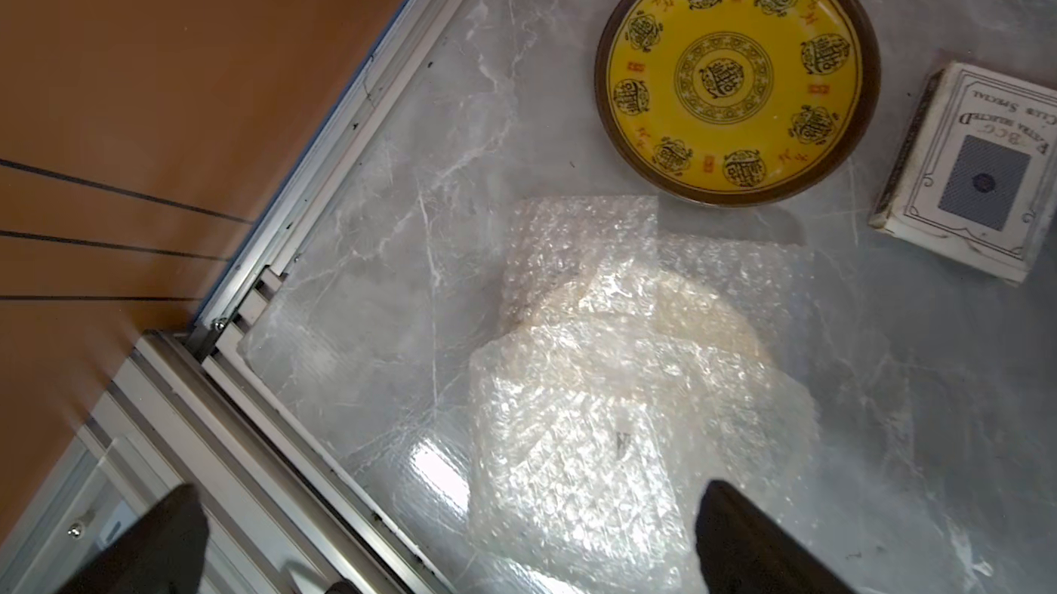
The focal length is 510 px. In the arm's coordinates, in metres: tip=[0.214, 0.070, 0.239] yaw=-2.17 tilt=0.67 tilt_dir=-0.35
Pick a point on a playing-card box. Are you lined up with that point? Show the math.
Playing-card box: pixel (984, 169)
Going straight down, the gripper lands at: (518, 392)
Offset right in the image ≈ 0.235 m
Offset up in the image ≈ 0.102 m
Image right, in the arm's axes = (cos(yaw), sin(yaw)) = (cos(-2.17), sin(-2.17)) = (-0.564, -0.826)
Image up, in the arm's axes = (-sin(yaw), cos(yaw)) = (0.826, -0.564)
Move = offset right · image right + offset up · image up = 0.235 · (-0.564, -0.826) + 0.102 · (0.826, -0.564) = (-0.048, -0.252) m
New position = tip + move = (0.214, 0.070) + (-0.048, -0.252) = (0.166, -0.182) m
Length of the move = √((-0.048)² + (-0.252)²) = 0.257 m
Lined up (within 0.02 m)? 0.257 ≥ 0.02, so no
